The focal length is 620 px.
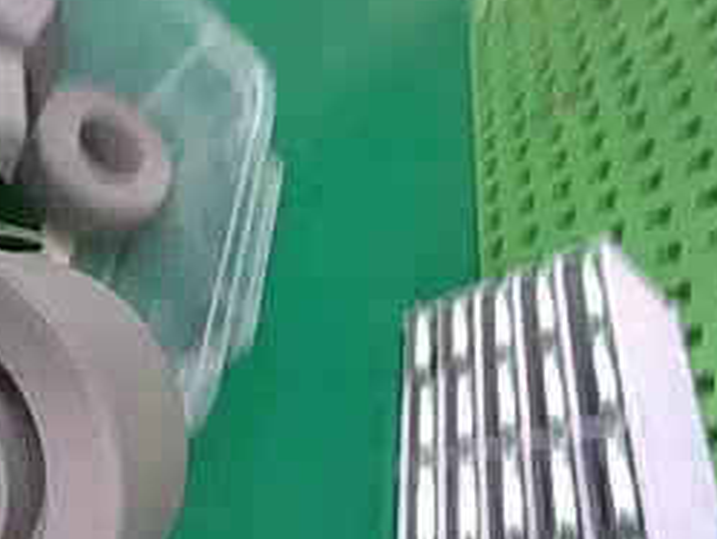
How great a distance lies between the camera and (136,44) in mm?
407

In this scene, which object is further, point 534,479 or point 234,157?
point 534,479

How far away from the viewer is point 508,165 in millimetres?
919

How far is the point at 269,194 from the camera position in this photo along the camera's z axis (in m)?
0.383

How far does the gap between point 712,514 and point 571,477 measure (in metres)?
0.134

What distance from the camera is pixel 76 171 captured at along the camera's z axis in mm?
380

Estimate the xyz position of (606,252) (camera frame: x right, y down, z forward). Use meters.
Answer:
(0.207, -0.014, 0.552)

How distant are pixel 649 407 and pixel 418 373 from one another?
0.675 feet

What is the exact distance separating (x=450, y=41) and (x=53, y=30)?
0.817 meters

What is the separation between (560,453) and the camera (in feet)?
1.580

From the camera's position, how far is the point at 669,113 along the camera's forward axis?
2.535 ft

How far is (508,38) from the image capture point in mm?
1068

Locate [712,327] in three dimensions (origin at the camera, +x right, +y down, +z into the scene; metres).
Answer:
(0.329, 0.055, 0.616)

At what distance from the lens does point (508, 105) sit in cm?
98.3

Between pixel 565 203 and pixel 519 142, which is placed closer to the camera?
pixel 565 203

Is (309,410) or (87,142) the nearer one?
(87,142)

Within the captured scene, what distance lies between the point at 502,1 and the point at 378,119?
1.539 ft

